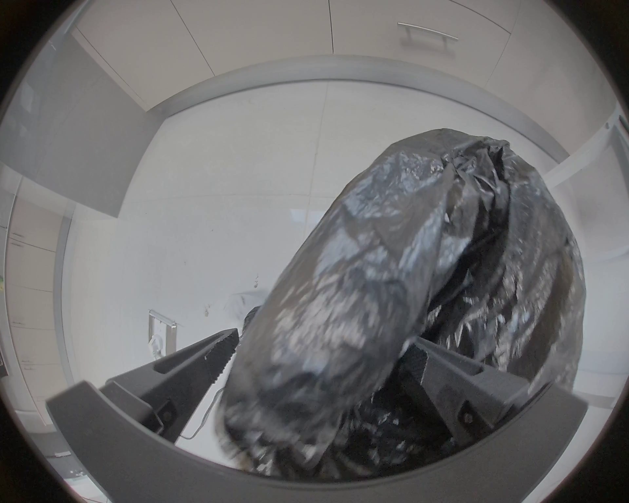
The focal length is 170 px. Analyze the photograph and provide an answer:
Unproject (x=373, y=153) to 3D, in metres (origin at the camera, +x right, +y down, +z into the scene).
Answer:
(0.132, -0.222, 0.338)

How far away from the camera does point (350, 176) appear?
0.331 meters

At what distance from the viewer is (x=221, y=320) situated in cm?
29.9

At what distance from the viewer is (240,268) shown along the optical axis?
1.038ft

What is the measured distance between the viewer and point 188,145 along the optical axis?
42.0 centimetres

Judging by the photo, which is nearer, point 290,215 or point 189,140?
point 290,215

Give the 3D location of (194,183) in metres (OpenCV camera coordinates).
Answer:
(-0.323, -0.185, 0.379)

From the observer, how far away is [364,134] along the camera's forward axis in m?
0.350

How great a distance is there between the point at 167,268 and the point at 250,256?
0.797ft

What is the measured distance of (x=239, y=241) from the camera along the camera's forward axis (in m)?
0.328

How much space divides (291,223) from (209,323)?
26.9cm

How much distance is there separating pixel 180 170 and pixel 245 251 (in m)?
0.378

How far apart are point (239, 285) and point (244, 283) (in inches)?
0.51

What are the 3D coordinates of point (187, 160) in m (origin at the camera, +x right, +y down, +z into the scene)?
(-0.389, -0.281, 0.404)

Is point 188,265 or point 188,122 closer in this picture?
point 188,265

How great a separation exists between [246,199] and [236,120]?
0.313 metres

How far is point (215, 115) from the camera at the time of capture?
43.4 centimetres

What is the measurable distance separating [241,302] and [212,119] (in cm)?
60.4

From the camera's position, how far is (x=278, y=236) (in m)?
0.321

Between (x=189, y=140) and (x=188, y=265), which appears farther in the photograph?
(x=189, y=140)

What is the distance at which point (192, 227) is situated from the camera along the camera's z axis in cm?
35.1
